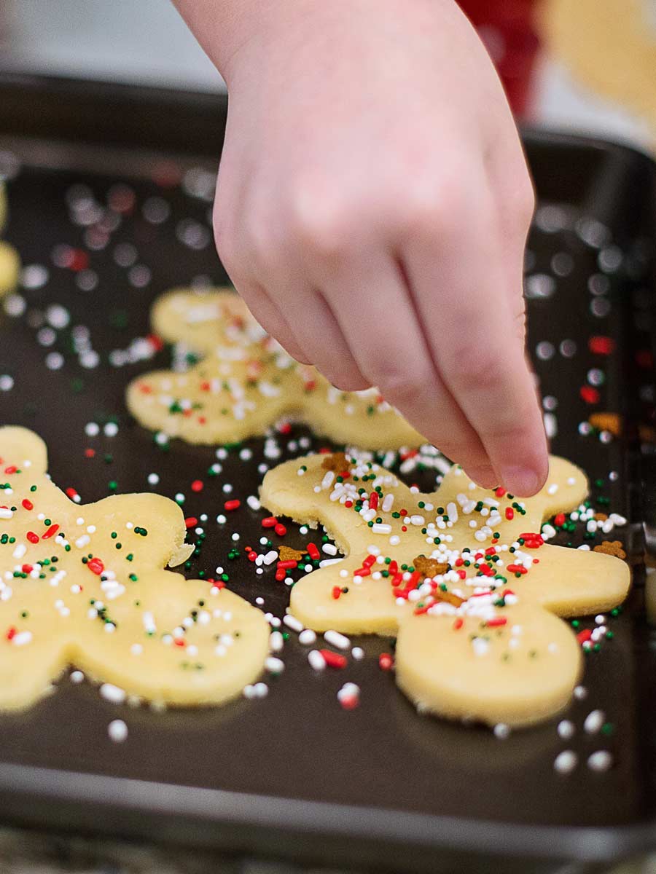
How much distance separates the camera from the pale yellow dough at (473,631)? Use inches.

12.7 inches.

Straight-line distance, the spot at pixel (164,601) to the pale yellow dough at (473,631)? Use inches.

2.6 inches.

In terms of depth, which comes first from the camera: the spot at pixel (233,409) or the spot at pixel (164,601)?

The spot at pixel (164,601).

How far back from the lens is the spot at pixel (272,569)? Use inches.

13.6 inches.

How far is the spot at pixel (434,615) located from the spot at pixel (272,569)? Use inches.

1.6 inches.

